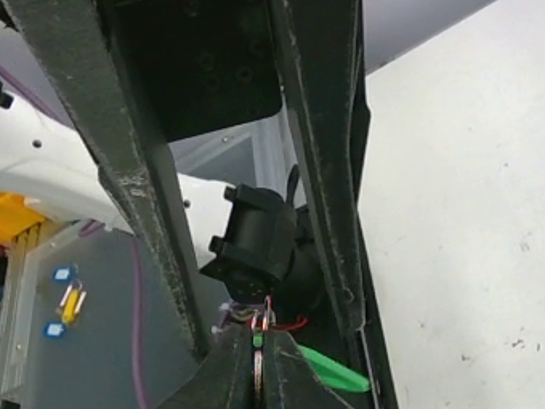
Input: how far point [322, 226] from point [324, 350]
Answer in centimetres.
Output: 46.3 centimetres.
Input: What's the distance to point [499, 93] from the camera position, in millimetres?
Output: 615 millimetres.
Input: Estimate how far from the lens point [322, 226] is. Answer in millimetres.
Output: 143 millimetres.
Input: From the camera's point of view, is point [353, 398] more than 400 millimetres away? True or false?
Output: True.
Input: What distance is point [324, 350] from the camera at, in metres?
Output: 0.585 metres.
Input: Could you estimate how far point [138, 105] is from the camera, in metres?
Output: 0.150 metres.
